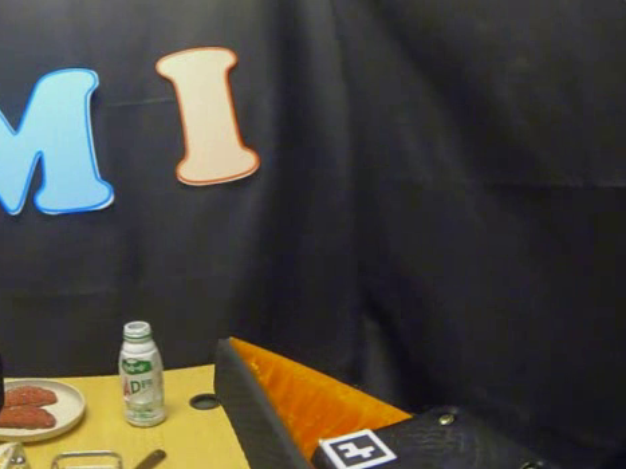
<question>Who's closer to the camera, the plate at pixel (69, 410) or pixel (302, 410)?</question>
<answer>pixel (302, 410)</answer>
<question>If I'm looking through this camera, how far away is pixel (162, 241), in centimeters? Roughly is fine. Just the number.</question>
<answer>77</answer>
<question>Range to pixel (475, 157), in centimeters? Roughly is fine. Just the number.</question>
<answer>70</answer>
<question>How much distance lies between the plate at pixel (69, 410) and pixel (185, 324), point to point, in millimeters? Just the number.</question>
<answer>299</answer>
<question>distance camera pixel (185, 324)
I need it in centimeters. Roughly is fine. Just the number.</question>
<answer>80</answer>
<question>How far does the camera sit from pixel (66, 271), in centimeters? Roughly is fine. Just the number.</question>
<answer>70</answer>
